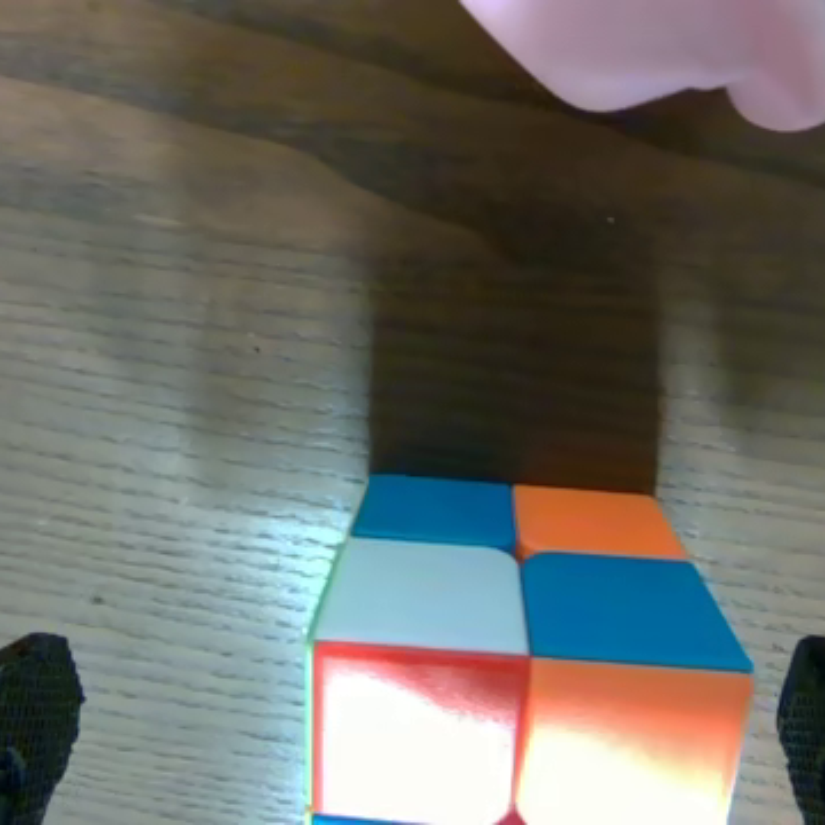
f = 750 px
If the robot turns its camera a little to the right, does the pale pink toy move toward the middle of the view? yes
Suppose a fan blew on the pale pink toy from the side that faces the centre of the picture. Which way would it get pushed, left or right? right
